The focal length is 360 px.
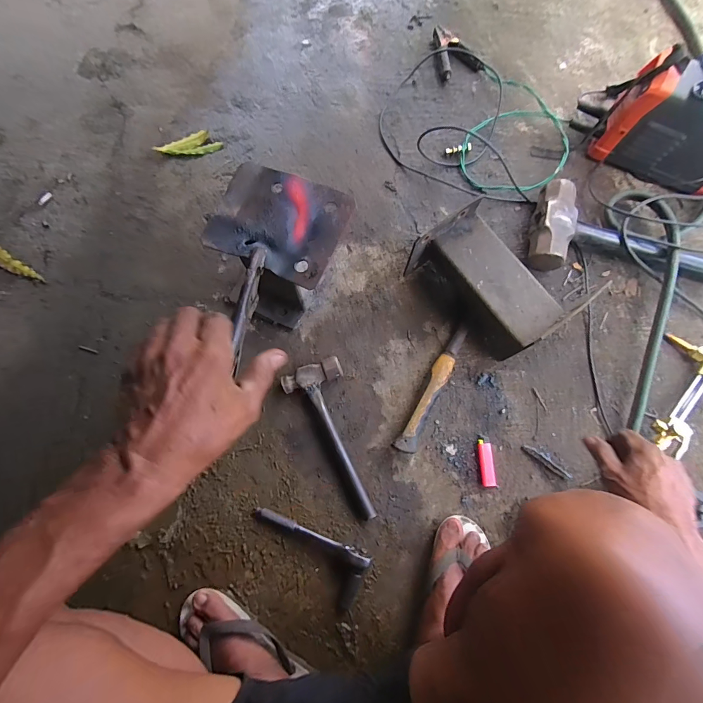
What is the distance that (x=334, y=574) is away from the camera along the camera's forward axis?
0.551m

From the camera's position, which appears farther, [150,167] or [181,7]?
[181,7]

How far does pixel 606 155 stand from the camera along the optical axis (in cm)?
69.5

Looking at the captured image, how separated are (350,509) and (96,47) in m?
1.093

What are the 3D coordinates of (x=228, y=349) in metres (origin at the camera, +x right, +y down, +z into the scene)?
(-0.094, -0.002, 0.276)

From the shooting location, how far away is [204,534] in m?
0.570

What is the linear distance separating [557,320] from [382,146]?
487 mm

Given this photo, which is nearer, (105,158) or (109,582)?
(109,582)

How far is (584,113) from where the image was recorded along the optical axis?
72.3 centimetres

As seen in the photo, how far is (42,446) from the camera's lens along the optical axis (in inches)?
24.76

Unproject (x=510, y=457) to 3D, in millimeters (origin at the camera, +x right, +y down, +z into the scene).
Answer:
(260, 173, 591)

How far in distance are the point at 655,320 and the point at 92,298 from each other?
0.988 meters

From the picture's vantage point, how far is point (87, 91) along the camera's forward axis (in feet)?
2.527

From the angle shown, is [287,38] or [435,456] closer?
[435,456]

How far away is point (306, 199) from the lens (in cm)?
44.1

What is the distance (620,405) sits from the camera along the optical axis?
0.613 metres

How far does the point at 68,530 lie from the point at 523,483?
23.13 inches

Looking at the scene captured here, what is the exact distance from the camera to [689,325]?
644 millimetres

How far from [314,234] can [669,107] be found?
633 mm

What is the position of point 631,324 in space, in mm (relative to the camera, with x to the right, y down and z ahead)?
(504, -48, 651)

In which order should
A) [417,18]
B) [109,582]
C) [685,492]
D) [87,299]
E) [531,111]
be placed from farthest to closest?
[417,18] > [531,111] > [87,299] > [109,582] > [685,492]

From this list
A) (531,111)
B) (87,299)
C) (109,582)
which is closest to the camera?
(109,582)

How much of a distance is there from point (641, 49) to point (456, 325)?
74.2cm
